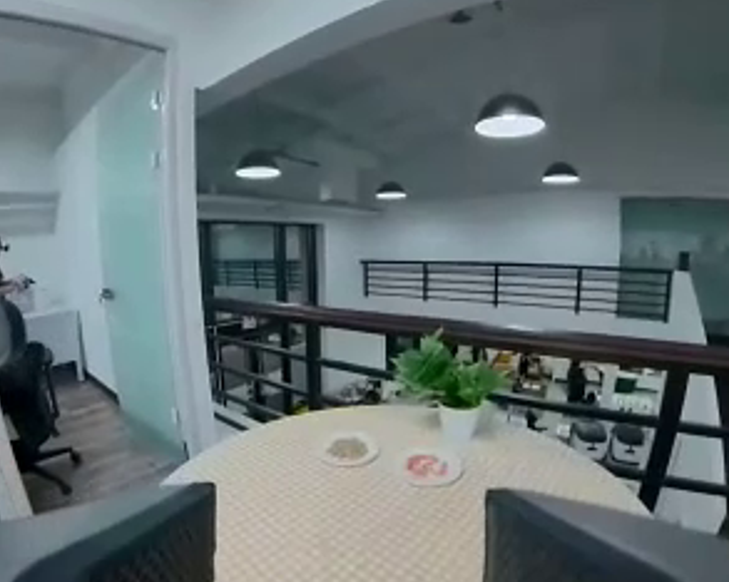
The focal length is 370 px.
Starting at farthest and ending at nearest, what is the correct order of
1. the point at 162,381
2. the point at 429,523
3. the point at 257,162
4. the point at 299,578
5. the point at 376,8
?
1. the point at 257,162
2. the point at 162,381
3. the point at 376,8
4. the point at 429,523
5. the point at 299,578

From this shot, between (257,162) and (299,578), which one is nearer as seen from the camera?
(299,578)

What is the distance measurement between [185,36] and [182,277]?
1328 mm

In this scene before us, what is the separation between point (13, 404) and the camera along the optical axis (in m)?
1.32

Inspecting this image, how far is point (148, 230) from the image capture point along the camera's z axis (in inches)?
71.69

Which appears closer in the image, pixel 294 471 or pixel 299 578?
pixel 299 578

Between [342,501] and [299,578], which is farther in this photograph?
[342,501]

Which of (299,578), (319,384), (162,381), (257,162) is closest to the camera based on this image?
(299,578)

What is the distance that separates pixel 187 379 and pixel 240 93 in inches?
63.03

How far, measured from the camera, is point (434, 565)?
1.667 feet

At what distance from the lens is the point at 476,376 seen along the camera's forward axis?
2.899 feet

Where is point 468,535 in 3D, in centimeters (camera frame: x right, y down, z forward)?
(18.9, 42.5, 57.1)

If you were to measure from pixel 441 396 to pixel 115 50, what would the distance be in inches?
89.28

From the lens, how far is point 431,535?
576 millimetres

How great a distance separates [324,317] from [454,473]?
3.056 ft

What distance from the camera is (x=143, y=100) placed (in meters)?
1.77

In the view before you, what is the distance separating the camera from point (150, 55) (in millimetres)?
1698

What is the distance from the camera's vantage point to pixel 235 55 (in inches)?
64.89

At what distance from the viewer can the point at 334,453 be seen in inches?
32.88

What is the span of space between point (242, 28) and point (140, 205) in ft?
3.53

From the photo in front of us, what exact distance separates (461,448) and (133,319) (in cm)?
204.2

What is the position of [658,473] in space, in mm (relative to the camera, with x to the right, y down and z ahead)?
(891, 531, 900)

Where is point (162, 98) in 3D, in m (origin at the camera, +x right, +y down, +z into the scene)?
(-1.019, -1.012, 1.671)
